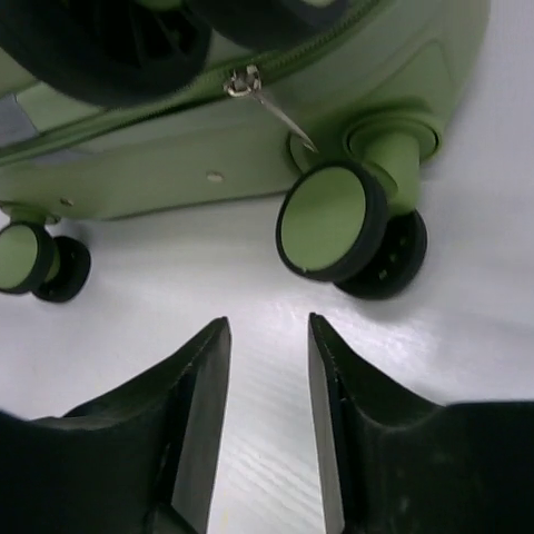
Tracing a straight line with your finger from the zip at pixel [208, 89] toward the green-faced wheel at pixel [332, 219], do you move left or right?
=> right
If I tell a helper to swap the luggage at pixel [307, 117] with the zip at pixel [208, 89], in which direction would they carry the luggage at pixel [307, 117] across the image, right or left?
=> left
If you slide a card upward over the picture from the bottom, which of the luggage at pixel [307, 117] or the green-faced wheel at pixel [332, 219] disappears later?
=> the luggage
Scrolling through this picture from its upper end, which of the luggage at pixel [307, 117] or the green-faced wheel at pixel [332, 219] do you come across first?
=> the luggage
